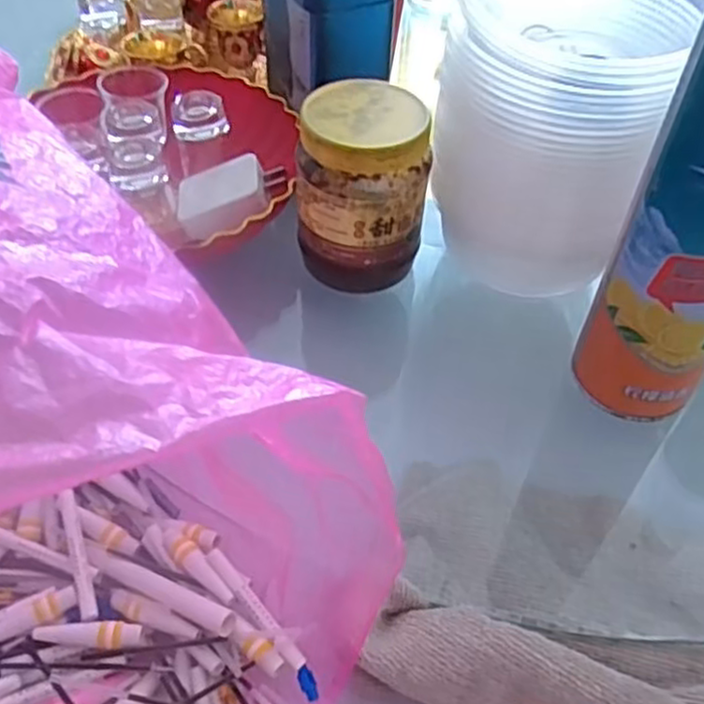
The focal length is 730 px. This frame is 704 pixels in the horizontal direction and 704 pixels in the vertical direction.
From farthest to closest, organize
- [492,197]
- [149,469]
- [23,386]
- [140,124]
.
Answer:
1. [140,124]
2. [492,197]
3. [149,469]
4. [23,386]

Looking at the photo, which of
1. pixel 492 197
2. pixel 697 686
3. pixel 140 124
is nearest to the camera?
pixel 697 686

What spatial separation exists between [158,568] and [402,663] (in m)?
0.12

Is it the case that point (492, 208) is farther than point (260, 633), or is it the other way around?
point (492, 208)

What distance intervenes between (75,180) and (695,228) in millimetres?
255

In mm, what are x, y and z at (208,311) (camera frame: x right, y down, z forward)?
(-56, -16, 282)

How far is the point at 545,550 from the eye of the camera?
35.2 cm

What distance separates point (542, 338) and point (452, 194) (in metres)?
0.14

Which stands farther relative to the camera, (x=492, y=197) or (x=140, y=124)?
(x=140, y=124)

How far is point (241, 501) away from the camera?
32.9cm

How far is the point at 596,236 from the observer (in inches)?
15.25

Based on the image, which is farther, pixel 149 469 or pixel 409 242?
pixel 409 242

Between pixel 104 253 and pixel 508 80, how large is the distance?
21.7 cm

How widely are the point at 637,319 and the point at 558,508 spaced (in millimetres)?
103

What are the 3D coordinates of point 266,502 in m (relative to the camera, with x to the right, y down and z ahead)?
(-0.037, 0.065, 0.316)

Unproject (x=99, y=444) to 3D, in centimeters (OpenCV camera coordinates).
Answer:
(-6.3, 2.3, 18.3)

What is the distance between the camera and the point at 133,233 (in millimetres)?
300

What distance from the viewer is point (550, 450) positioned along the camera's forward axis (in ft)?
1.63

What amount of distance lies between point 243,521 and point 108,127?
0.27 m

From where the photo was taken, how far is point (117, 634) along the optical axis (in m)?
0.31

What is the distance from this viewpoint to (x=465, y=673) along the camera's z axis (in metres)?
0.29

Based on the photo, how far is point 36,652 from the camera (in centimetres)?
31.1

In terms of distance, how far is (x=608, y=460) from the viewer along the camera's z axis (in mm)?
478
